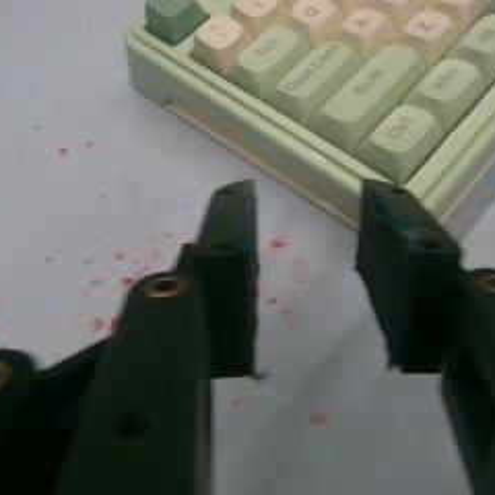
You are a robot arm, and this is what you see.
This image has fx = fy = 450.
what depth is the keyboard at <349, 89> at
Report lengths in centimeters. 14.1 centimeters, roughly.
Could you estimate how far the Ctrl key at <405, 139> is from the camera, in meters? Estimated at 0.130 meters.
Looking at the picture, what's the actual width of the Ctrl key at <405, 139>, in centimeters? Probably around 1.6 centimeters.
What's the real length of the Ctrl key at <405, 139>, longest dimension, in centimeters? I'd put the Ctrl key at <405, 139> at 2.2 centimeters.
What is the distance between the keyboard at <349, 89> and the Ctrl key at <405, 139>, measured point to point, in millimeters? Roughly 26 millimeters.
